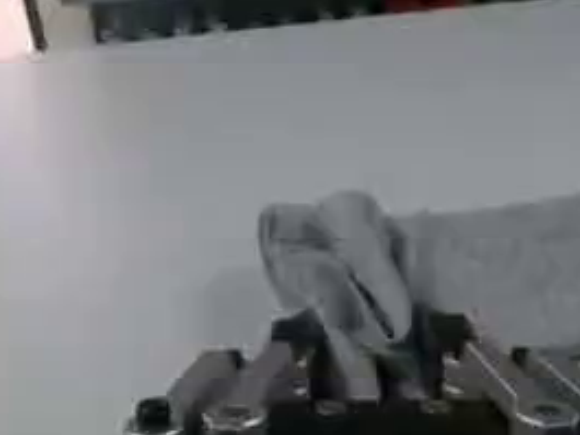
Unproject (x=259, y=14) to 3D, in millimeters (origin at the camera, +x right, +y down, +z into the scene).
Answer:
(-57, -389, 1354)

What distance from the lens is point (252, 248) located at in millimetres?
271

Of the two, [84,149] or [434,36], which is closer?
[84,149]

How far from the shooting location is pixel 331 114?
0.365 m

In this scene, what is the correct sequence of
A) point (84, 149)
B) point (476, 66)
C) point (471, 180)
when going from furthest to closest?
point (476, 66)
point (84, 149)
point (471, 180)

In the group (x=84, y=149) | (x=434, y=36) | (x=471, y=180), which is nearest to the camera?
(x=471, y=180)

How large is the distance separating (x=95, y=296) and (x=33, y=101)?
0.214m

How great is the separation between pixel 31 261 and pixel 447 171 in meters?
0.169

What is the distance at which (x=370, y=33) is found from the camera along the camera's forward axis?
18.75 inches

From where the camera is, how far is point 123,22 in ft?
4.524

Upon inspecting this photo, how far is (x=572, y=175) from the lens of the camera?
289mm

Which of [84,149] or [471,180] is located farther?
[84,149]

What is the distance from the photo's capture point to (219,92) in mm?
408

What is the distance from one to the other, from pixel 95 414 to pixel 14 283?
80mm

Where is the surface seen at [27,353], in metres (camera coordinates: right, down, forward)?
(-0.081, 0.042, 0.232)

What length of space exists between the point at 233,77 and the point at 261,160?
115mm

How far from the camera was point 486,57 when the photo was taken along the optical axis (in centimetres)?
41.6

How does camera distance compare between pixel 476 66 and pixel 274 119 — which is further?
pixel 476 66

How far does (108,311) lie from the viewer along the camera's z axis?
24.6 centimetres

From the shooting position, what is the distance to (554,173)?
0.292 m

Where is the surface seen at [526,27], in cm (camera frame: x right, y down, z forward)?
(15.4, -12.4, 45.5)

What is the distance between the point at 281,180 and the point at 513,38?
217mm

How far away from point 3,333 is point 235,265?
0.079 m
